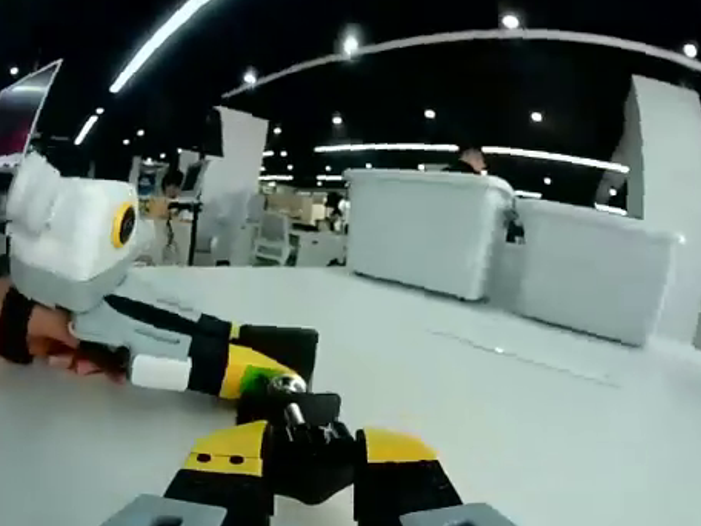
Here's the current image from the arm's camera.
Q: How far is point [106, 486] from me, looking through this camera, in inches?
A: About 3 inches.
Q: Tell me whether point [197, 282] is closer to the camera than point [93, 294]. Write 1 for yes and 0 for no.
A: 0
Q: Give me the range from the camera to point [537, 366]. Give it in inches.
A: About 13 inches.
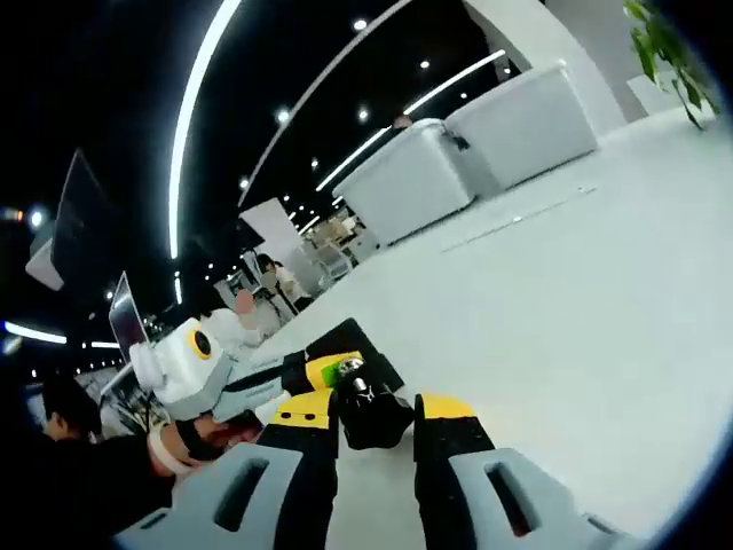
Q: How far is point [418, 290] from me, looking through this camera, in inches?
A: About 13 inches.
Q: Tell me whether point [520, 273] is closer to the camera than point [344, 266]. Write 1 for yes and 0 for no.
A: 1
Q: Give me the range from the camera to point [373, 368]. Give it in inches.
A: About 6 inches.
